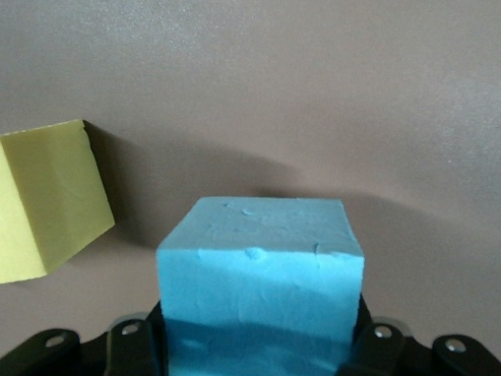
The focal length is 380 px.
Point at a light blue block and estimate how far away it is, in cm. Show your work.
Position in the image: (260, 275)
Edges: (161, 295), (358, 295)
Span in the image = 358 − 161 = 197 px
Real span ≈ 5.9 cm
Distance = focal length × real span ÷ span in the image = 380 × 5.9 ÷ 197 = 11.4 cm
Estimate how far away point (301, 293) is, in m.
0.112
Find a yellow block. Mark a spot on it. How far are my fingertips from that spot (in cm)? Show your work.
Where the fingertips would meet: pixel (266, 305), depth ≈ 16.4 cm
Yellow block: pixel (41, 207), depth ≈ 17.0 cm
Forward = object depth − fingertip depth = 17.0 − 16.4 = 0.6 cm
Right of the fingertips ≈ -10.2 cm
Down from the fingertips ≈ -4.2 cm
Total distance = √(forward² + right² + down²) = √(0.6² + (-10.2)² + (-4.2)²) = 11.0 cm
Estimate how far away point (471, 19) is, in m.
0.188
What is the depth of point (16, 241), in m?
0.163
